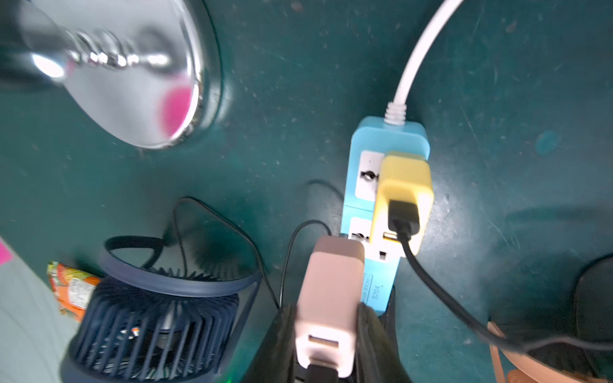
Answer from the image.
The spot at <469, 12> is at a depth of 13.0 cm.
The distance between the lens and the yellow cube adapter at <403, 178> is 11.7 cm.
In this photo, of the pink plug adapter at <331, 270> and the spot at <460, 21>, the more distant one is the spot at <460, 21>.
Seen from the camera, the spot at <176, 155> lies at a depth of 23.3 cm.
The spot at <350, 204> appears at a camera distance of 16.9 cm.
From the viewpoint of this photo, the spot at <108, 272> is 17.8 cm away.
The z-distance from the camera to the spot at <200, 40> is 16.8 cm.
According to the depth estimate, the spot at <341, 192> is 19.9 cm from the camera.
